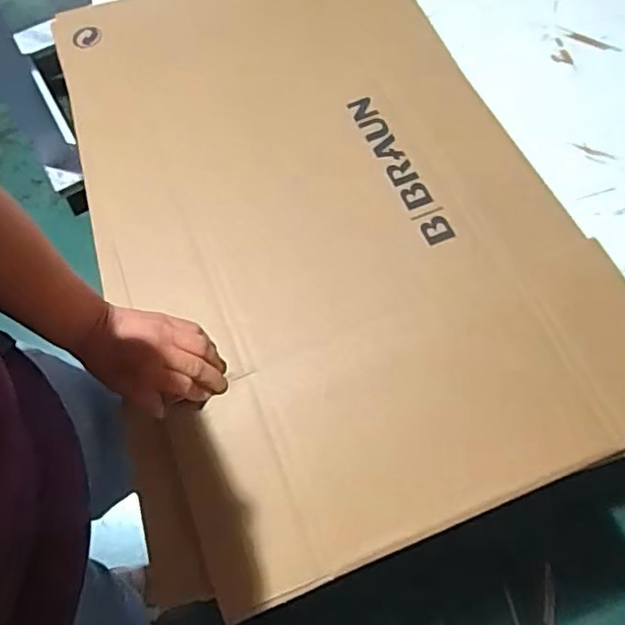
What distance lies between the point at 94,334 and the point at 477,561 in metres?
0.971

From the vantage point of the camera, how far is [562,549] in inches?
50.04

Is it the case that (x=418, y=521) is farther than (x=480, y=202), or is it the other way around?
(x=480, y=202)

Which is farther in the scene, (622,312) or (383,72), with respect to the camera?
(383,72)

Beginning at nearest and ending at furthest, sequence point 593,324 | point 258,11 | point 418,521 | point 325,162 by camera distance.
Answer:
point 418,521 < point 593,324 < point 325,162 < point 258,11

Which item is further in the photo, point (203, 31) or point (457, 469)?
point (203, 31)

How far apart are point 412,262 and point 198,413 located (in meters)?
0.279

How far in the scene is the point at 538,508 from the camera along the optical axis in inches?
50.18

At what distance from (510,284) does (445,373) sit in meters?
0.124

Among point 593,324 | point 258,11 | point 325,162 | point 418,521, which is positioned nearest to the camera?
point 418,521

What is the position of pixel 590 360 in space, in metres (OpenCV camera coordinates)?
(0.265, 0.040, 0.619)

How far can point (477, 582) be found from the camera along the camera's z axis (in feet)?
4.076

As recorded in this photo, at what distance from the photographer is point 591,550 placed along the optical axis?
4.198 ft

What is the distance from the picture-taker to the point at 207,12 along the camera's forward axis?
79.0cm

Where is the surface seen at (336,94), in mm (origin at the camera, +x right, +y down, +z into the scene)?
(30, -285, 741)

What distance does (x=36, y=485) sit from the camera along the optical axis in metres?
0.385

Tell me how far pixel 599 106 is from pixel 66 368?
772mm

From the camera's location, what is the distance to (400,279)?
665mm

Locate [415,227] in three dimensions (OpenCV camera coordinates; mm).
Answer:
(114, -101, 679)

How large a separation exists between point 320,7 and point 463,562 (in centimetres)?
102.9

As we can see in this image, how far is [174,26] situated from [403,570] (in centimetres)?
103.7

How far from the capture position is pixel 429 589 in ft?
4.015

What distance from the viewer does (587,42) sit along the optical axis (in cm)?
88.0
